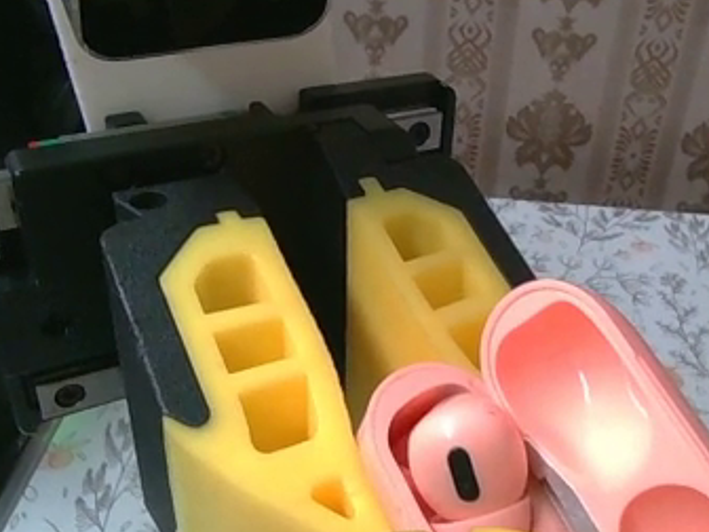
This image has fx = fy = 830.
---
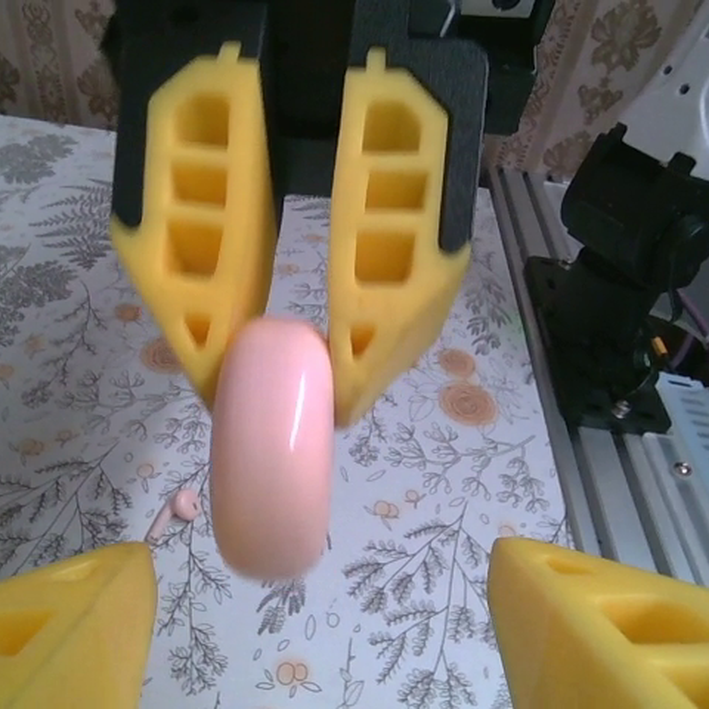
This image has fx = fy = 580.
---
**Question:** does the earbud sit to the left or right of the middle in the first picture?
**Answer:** right

